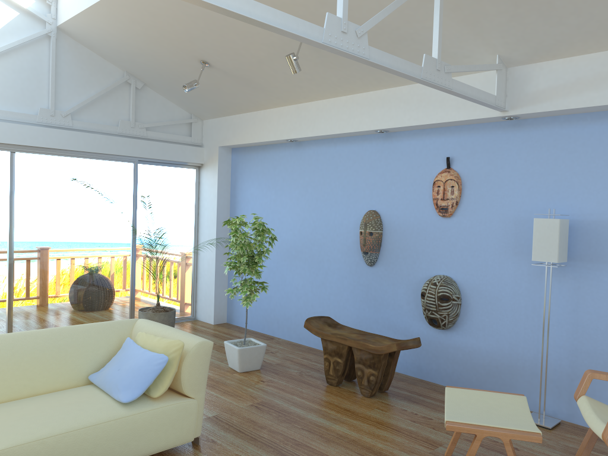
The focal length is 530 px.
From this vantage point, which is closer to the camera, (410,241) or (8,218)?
(410,241)

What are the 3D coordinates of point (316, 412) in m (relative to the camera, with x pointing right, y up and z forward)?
(0.09, -1.33, 3.78)

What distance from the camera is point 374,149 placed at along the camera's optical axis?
16.4ft

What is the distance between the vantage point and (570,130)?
3.76m

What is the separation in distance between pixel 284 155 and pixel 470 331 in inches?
110

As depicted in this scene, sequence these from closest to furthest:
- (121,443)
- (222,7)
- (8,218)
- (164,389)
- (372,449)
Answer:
1. (222,7)
2. (121,443)
3. (164,389)
4. (372,449)
5. (8,218)

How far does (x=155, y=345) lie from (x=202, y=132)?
13.2ft

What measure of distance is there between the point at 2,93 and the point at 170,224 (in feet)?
7.48

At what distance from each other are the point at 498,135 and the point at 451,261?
42.8 inches

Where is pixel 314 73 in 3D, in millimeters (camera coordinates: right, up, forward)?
(100, 1401, 4770)

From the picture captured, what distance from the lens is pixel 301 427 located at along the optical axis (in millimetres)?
3524

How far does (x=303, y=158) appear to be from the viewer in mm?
5684

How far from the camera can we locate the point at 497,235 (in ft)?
13.6

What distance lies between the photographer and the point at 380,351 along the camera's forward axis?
157 inches

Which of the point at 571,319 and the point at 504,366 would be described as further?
the point at 504,366

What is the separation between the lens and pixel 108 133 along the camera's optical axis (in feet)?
19.1

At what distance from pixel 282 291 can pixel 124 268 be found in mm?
1853

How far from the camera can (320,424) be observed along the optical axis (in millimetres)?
3573

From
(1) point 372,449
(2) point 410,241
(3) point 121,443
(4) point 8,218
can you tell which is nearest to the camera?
(3) point 121,443

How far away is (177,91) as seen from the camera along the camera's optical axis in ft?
19.9

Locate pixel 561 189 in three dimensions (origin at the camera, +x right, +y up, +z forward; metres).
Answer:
(1.86, 0.28, 3.80)

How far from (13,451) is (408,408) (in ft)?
8.60

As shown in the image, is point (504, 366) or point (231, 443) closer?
point (231, 443)
